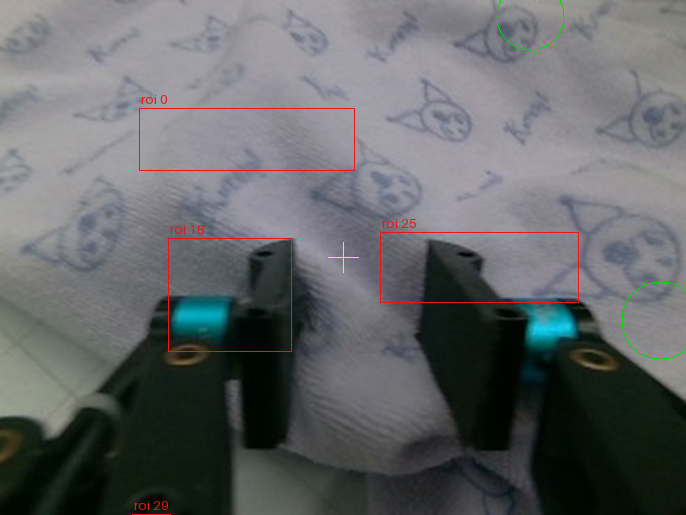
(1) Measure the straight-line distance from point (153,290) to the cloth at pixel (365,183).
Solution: 61 millimetres.
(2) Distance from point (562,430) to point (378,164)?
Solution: 87 millimetres.
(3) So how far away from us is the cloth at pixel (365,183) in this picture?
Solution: 125 millimetres.
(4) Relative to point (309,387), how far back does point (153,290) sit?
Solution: 20 millimetres.
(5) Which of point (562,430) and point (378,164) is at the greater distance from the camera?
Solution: Point (378,164).
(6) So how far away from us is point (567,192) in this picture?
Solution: 146 millimetres.
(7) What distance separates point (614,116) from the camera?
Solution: 185 millimetres.
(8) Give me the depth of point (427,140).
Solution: 165 millimetres.
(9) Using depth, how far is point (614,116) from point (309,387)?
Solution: 166 millimetres.
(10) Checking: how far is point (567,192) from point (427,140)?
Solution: 48 millimetres.
